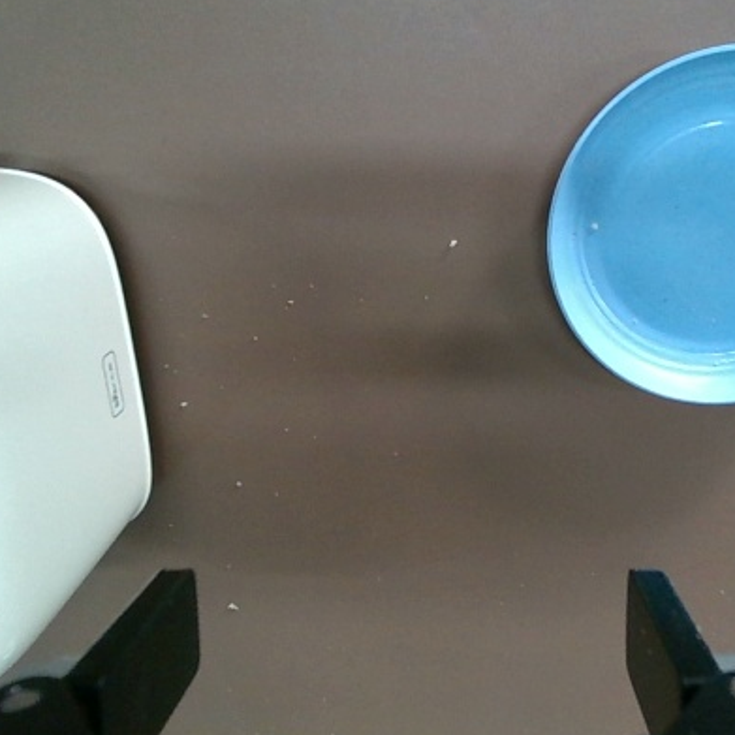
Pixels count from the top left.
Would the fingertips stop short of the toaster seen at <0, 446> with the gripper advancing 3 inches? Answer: Yes
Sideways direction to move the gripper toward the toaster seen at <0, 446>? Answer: Left
